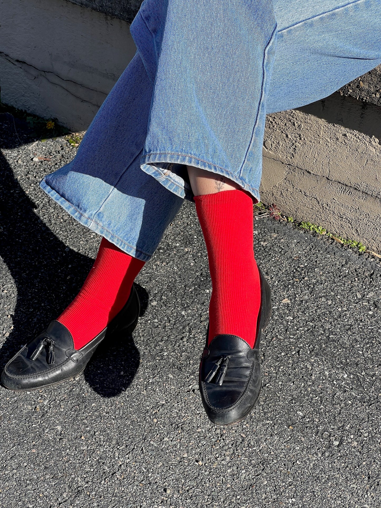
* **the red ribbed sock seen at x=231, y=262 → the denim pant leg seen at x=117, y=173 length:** 10 inches
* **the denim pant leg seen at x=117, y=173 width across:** 9 inches
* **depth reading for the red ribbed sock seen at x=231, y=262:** 45 inches
